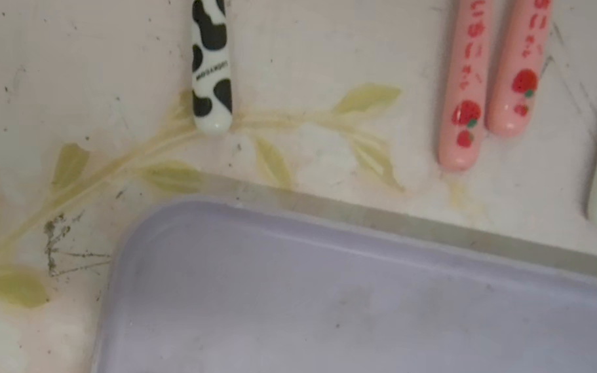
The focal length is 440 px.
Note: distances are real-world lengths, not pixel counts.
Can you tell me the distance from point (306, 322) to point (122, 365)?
0.079m

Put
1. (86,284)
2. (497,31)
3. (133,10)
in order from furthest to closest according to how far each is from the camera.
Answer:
1. (497,31)
2. (133,10)
3. (86,284)

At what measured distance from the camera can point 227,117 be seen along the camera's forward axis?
0.591 ft

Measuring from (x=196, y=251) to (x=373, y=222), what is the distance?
0.078 m

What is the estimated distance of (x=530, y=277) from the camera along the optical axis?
0.216 meters

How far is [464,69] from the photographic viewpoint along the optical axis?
0.211 meters

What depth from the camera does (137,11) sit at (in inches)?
7.45

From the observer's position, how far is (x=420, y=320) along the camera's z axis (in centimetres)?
20.1

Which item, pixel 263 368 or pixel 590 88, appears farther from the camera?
pixel 590 88

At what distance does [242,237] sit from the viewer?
0.185 meters

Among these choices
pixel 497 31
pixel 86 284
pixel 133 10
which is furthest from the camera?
pixel 497 31

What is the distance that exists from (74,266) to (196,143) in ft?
0.235

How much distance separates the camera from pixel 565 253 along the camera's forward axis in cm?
22.5

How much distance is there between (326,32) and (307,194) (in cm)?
6.6

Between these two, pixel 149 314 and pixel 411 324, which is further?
pixel 411 324

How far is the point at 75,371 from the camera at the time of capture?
161mm

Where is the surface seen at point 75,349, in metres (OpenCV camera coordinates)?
(-0.092, 0.063, 0.162)

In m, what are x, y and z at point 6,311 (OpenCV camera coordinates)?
(-0.121, 0.048, 0.157)

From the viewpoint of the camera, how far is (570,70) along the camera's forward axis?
0.778 feet

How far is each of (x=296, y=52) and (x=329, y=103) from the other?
0.025 meters

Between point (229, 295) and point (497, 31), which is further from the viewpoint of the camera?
point (497, 31)

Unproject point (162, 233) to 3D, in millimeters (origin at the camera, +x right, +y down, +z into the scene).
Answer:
(-56, 18, 175)
